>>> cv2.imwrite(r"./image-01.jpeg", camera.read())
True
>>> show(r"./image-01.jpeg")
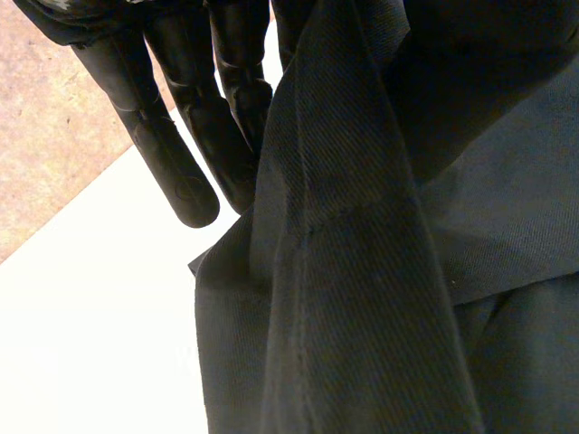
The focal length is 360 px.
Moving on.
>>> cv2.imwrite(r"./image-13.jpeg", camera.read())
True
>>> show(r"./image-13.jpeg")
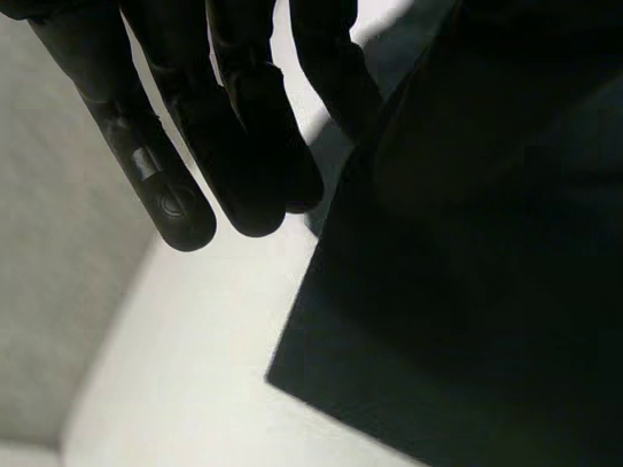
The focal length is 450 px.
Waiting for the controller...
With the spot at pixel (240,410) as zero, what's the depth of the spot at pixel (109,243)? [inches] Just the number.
7.9
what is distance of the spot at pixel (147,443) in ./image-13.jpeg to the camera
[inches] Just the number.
19.8
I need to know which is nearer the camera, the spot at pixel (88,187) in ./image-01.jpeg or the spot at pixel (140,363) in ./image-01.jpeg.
spot at pixel (140,363) in ./image-01.jpeg
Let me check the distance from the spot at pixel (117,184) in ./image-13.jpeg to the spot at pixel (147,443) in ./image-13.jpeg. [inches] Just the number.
14.0
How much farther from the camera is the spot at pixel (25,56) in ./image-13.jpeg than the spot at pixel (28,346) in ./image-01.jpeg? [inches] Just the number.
3.9
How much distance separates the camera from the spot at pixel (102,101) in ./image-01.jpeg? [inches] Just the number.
24.3
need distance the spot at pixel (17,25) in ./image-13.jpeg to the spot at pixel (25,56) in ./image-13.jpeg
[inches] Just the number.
1.4
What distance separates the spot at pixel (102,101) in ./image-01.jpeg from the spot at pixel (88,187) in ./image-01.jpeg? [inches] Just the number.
6.2
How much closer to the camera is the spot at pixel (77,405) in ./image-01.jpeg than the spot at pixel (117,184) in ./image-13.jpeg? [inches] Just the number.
10.0
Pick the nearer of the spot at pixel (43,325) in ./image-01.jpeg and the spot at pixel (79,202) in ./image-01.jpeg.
spot at pixel (43,325) in ./image-01.jpeg
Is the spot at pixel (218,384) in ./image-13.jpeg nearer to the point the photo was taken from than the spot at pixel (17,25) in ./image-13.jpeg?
yes
